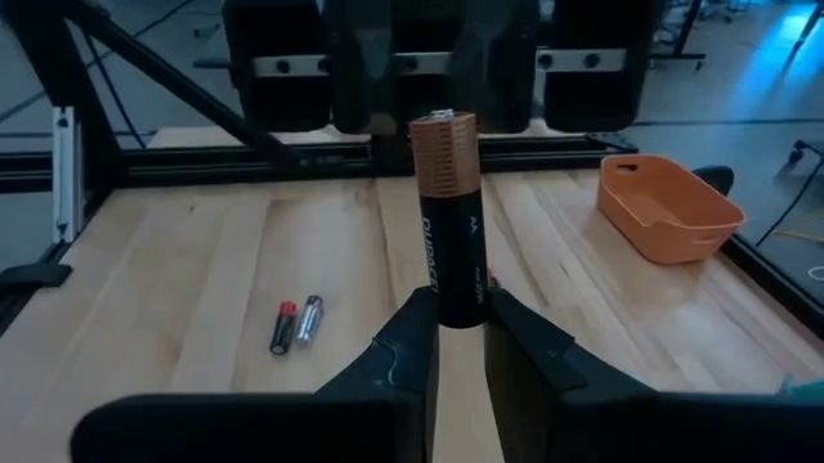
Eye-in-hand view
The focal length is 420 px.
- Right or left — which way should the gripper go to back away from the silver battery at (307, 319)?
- right
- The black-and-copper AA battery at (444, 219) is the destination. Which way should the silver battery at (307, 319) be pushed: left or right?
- right
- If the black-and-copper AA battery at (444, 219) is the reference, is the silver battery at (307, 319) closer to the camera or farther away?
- farther
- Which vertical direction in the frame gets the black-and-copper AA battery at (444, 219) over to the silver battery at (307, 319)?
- down
